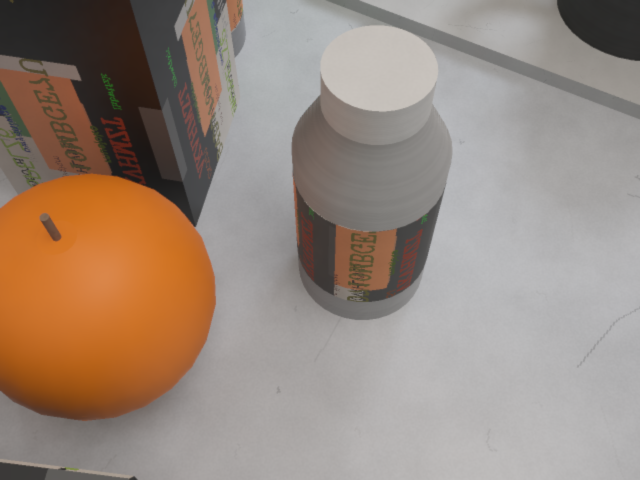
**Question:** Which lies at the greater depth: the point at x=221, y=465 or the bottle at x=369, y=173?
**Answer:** point at x=221, y=465

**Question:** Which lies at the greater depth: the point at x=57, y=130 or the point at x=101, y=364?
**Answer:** point at x=57, y=130

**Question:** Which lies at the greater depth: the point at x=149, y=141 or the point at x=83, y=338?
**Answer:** point at x=149, y=141

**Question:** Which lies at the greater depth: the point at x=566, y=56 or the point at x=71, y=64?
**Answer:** point at x=566, y=56

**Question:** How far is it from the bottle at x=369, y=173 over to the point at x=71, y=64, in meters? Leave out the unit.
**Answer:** 0.095

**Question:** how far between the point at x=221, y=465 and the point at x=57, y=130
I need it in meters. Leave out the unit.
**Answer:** 0.124

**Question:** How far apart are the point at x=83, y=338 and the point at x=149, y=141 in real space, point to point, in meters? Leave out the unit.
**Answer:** 0.075

